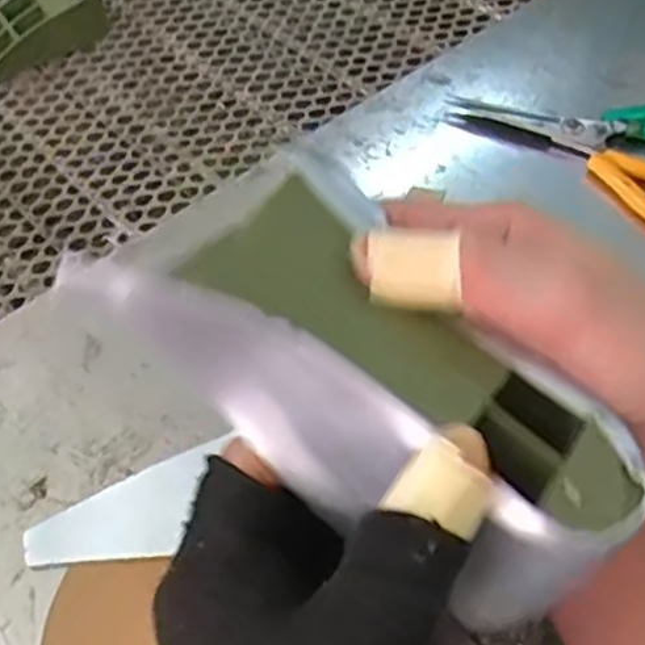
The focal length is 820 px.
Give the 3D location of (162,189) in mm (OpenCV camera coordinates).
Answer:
(-98, -81, 501)

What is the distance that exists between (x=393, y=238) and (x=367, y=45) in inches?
16.41

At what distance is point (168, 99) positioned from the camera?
562 mm

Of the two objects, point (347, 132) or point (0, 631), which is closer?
point (0, 631)

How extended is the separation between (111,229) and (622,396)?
345 millimetres

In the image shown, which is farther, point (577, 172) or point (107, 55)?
point (107, 55)

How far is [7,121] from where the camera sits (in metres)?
0.560

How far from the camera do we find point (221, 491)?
8.38 inches

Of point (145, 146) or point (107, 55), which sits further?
point (107, 55)

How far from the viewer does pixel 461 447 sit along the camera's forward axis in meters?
0.181

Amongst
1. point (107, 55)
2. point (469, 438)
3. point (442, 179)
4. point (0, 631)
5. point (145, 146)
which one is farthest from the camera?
point (107, 55)

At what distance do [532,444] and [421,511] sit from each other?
0.041 meters

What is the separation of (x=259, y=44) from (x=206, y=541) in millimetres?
472

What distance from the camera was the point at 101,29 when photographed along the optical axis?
60.7 centimetres

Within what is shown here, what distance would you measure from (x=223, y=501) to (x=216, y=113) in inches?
15.23

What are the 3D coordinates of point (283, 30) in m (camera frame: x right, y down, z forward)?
(-0.029, -0.217, 0.606)

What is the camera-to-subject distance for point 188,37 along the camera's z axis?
60.6 cm

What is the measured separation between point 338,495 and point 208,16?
500 mm

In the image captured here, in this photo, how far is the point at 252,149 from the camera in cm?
52.2

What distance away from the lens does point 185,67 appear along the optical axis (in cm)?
58.3

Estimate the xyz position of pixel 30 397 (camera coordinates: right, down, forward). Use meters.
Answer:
(-0.142, 0.036, 0.399)

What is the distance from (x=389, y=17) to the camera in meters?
0.605

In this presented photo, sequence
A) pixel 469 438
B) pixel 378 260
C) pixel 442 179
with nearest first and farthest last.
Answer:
pixel 469 438 → pixel 378 260 → pixel 442 179
